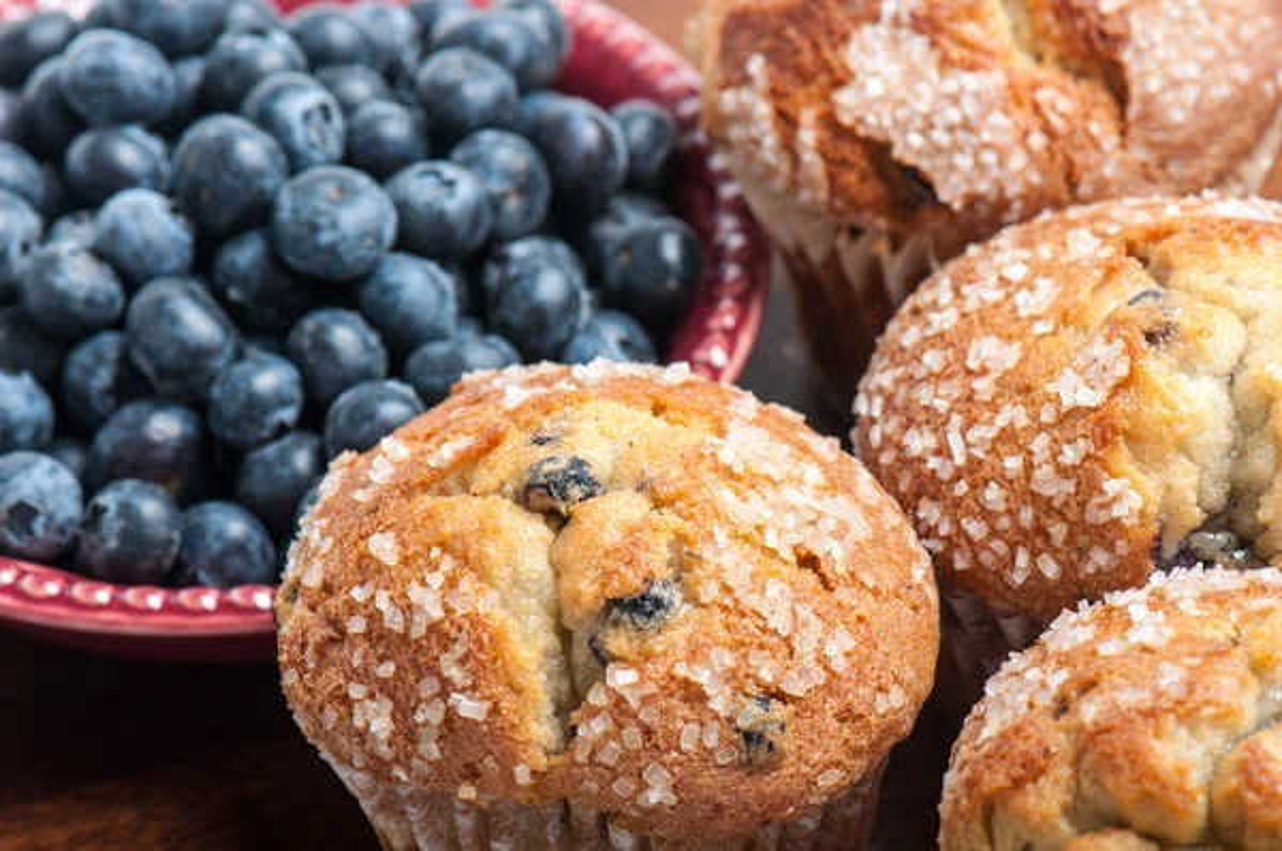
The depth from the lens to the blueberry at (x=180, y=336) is 30.0 cm.
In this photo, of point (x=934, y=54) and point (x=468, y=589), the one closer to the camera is point (x=468, y=589).
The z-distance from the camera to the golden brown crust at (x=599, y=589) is 24.7 cm.
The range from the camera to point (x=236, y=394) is 30.0 cm.
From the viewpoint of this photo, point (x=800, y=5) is 31.5 cm away.
